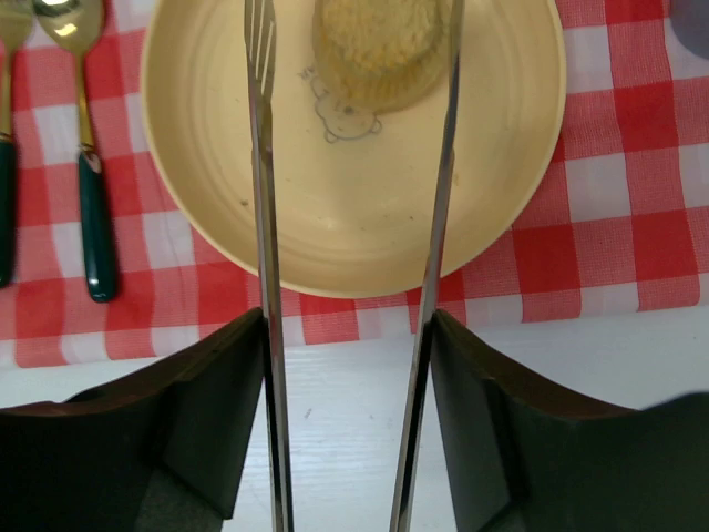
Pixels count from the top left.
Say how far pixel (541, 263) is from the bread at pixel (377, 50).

Close to 13.0 centimetres.

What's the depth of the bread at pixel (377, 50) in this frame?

About 18.5 centimetres.

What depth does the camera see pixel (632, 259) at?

I'd estimate 21.8 centimetres.

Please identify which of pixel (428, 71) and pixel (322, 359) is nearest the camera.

Pretty sure it's pixel (428, 71).

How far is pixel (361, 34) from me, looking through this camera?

Close to 18.5 centimetres.

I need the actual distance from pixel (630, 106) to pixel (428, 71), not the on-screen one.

About 10.8 centimetres.

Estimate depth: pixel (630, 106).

It's 21.6 centimetres away.

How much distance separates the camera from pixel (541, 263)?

Roughly 22.2 centimetres.

